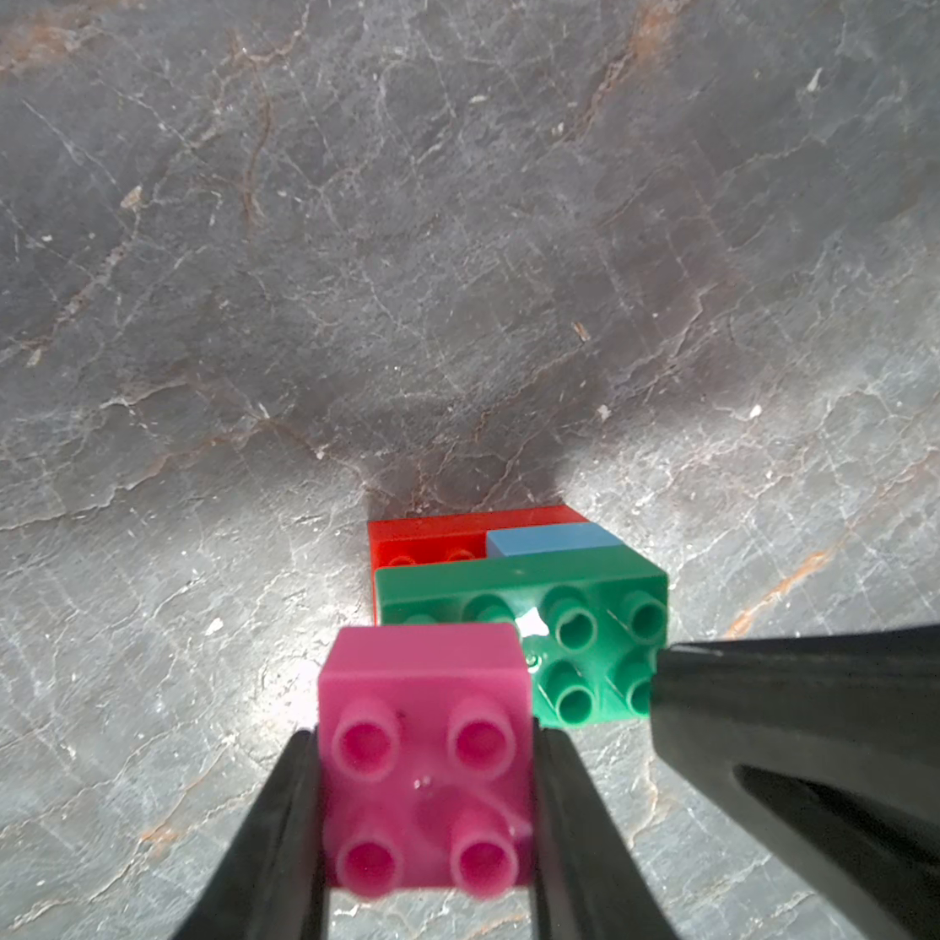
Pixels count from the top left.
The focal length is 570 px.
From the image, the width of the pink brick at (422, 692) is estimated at 0.030 m.
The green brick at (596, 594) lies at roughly 0.127 m from the camera.
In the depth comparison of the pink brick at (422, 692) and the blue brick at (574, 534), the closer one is the pink brick.
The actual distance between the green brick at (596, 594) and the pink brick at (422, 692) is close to 0.060 m.
